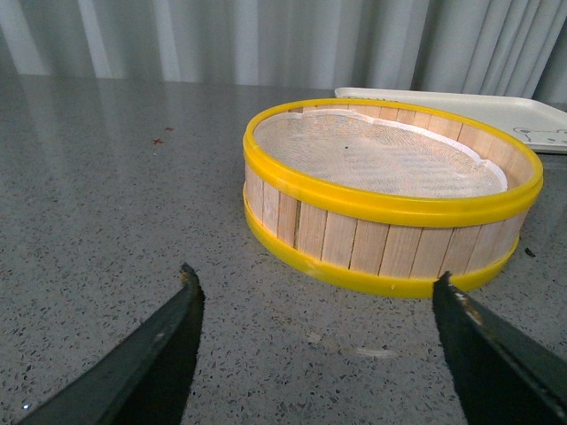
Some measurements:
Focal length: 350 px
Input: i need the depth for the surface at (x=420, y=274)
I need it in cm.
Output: 20.1 cm
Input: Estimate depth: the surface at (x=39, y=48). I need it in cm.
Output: 67.4 cm
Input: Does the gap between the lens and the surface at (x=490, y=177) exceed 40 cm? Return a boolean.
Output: false
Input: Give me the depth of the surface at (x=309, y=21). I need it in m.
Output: 0.667 m
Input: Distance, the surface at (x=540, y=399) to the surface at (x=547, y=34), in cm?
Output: 80.7 cm
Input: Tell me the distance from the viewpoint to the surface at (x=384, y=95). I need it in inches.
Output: 26.8 in
